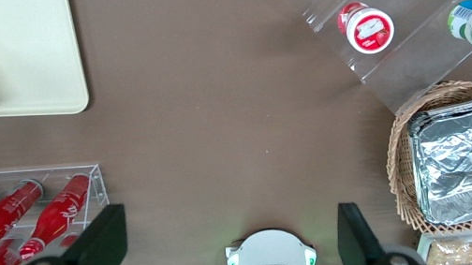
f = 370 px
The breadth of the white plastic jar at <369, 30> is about 2 inches.
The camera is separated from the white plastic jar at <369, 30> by 16 inches.
